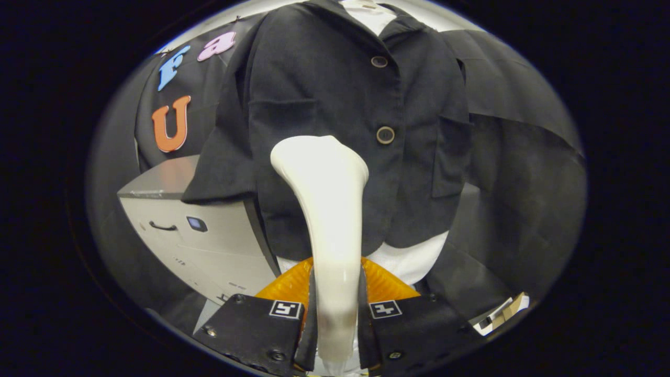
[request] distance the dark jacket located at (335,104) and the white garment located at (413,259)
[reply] 306 mm
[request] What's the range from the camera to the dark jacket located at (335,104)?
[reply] 162 mm
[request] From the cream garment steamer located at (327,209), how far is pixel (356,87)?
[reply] 160 mm
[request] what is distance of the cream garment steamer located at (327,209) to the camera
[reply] 120 mm
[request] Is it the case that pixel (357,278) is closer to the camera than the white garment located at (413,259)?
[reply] Yes
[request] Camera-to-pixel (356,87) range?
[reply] 159 mm
